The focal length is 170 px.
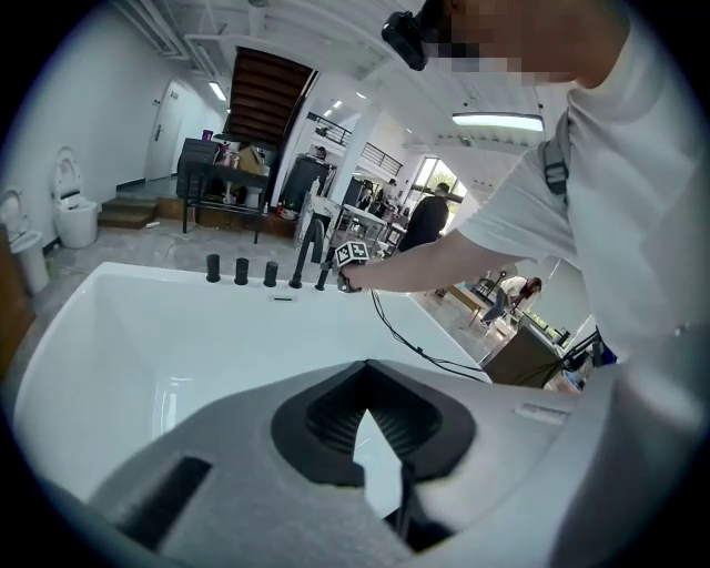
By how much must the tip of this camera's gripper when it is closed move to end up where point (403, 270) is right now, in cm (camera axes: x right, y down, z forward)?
(9.6, -8.1, 28.2)

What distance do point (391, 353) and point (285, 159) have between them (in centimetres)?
297.8

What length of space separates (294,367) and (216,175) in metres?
2.251

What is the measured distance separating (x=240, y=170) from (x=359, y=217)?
1.993 meters

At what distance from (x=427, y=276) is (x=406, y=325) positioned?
480 mm

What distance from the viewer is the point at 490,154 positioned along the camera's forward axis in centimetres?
217.1

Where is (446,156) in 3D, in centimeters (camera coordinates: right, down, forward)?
(196.0, -282.1, 301.7)

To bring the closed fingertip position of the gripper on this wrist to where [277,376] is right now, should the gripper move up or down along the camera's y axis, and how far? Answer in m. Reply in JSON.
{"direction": "down", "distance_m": 0.182}

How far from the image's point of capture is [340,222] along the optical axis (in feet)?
9.937

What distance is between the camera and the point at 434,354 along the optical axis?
2.185 feet

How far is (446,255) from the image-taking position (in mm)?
323

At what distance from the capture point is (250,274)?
4.785 ft

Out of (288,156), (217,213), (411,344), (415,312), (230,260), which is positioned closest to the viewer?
(411,344)

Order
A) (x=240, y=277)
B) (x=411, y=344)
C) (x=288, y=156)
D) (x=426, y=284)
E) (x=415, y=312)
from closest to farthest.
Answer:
1. (x=426, y=284)
2. (x=240, y=277)
3. (x=411, y=344)
4. (x=415, y=312)
5. (x=288, y=156)

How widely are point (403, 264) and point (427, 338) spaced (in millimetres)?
528

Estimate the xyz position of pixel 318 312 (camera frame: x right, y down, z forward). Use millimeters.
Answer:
(-152, 115, 615)

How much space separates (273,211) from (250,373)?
274.8cm

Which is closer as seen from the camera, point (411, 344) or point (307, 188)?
point (411, 344)

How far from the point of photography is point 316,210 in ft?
7.043

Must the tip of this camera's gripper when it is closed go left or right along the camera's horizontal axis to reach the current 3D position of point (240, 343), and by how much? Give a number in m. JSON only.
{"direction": "left", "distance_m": 0.326}

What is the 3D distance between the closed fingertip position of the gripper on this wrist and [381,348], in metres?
0.523

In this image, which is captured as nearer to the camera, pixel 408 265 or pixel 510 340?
pixel 408 265

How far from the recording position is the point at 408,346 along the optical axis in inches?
25.79

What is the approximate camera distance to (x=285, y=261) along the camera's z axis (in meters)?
1.944

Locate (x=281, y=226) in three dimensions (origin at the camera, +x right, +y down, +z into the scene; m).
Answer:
(-1.236, -0.870, 2.441)

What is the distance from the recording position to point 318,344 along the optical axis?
500mm

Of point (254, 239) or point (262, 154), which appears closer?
point (254, 239)
